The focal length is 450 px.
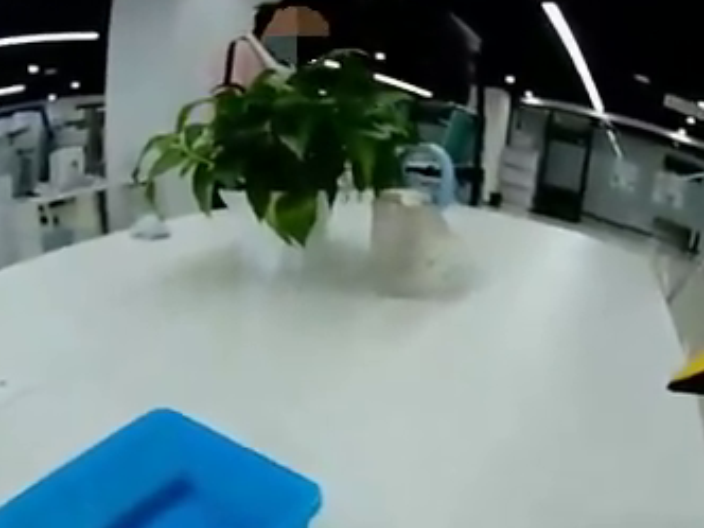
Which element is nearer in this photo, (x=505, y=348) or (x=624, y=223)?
(x=505, y=348)

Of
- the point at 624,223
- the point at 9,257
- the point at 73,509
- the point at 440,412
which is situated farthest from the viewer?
the point at 624,223

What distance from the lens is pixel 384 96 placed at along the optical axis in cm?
60.0

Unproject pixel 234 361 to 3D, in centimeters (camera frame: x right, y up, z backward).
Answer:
(-11.3, -9.0, -41.1)

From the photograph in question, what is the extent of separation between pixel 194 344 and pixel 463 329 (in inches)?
12.08

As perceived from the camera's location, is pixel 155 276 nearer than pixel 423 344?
No

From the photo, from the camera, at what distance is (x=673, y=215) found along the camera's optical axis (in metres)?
4.910

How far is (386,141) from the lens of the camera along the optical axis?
58.5 centimetres

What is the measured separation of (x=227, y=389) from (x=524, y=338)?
1.148ft

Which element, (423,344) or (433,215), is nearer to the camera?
(423,344)

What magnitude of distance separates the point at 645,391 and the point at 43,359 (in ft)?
2.179

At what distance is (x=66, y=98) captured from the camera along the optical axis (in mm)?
4071

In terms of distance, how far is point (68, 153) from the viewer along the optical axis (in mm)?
2715

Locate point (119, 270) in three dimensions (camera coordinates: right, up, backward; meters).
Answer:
(-0.391, 0.009, -0.695)

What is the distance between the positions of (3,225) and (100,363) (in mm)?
1139

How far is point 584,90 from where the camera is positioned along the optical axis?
16.784 ft

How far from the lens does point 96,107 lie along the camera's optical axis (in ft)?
14.105

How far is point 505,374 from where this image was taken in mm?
420

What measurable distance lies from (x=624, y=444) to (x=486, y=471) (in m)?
0.148

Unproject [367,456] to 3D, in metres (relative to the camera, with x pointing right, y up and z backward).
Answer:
(0.012, -0.132, -0.288)

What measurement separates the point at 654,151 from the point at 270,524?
646.4 cm

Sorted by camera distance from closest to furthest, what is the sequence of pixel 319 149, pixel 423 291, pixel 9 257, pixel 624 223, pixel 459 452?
pixel 459 452 → pixel 319 149 → pixel 423 291 → pixel 9 257 → pixel 624 223

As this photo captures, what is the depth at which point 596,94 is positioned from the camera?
5.057 metres
